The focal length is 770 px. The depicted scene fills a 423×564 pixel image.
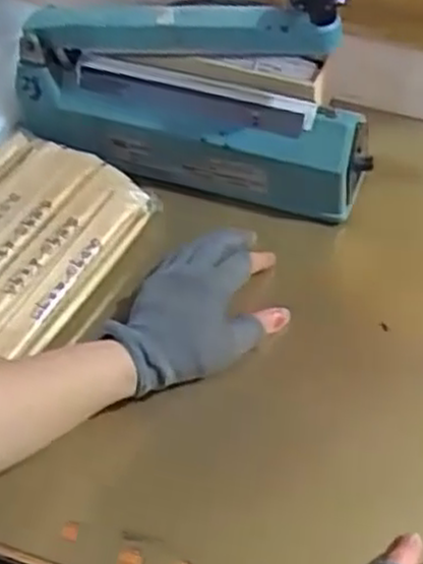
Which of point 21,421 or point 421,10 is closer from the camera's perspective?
point 21,421

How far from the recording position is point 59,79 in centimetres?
69.0

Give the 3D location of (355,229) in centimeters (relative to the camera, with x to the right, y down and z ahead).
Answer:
(14.7, -5.3, 78.1)

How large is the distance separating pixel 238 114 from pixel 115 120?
0.10m

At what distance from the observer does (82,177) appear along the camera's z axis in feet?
2.14

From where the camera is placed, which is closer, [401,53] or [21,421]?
[21,421]

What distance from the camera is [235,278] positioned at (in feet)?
1.94

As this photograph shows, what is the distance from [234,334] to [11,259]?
7.22 inches

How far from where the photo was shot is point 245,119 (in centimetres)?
64.3

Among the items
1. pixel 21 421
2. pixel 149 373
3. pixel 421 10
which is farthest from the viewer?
pixel 421 10

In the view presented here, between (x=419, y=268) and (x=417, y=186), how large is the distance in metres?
0.11

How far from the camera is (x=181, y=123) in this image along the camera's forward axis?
0.65 m

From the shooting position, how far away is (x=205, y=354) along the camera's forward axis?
0.56 metres

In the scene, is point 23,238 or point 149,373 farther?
point 23,238

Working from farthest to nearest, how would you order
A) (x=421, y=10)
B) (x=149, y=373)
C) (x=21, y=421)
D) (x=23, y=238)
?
(x=421, y=10) > (x=23, y=238) > (x=149, y=373) > (x=21, y=421)

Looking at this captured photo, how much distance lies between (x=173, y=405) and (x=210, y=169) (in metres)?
0.21

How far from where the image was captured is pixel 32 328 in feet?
1.94

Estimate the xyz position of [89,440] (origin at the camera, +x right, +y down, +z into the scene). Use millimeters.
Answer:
(-88, 116, 563)

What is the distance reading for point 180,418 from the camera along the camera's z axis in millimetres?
573

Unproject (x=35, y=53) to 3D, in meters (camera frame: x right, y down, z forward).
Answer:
(-0.142, -0.185, 0.656)

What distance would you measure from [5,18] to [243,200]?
32.3 centimetres

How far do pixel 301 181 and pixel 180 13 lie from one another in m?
0.16

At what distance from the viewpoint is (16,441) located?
0.46 metres
